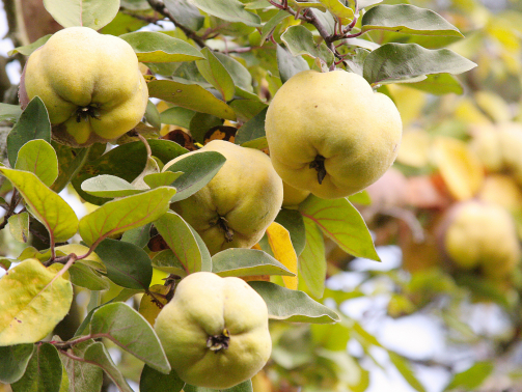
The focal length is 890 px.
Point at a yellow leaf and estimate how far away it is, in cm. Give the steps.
Pixel: (283, 252)
Edges: (273, 222), (296, 289)
Size in pixels = √((296 - 273)² + (289 - 222)²) = 71 px
True size ≈ 5.1 cm
Depth = focal length · true size / size in pixels = 890 · 5.1 / 71 = 63.9 cm
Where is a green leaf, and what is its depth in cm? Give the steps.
Pixel: (411, 63)
Edges: (364, 65), (473, 62)
Size in pixels = √((473 - 364)² + (65 - 62)²) = 109 px
True size ≈ 7.4 cm
Depth = focal length · true size / size in pixels = 890 · 7.4 / 109 = 60.4 cm
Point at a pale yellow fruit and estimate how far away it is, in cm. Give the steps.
Pixel: (331, 133)
Edges: (266, 118), (397, 147)
Size in pixels = √((397 - 266)² + (147 - 118)²) = 134 px
True size ≈ 8.4 cm
Depth = focal length · true size / size in pixels = 890 · 8.4 / 134 = 55.8 cm
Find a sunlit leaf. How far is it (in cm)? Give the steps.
Pixel: (125, 214)
Edges: (80, 232), (174, 192)
Size in pixels = √((174 - 80)² + (232 - 192)²) = 102 px
True size ≈ 6.0 cm
Depth = focal length · true size / size in pixels = 890 · 6.0 / 102 = 52.4 cm
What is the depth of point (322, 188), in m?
0.58
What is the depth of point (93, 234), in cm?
53.5
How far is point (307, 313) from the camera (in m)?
0.55
